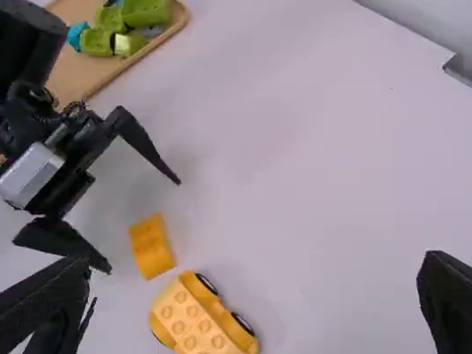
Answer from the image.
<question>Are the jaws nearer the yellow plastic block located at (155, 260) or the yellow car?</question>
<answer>the yellow car</answer>
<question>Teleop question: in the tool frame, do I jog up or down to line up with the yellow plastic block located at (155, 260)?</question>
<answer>down</answer>
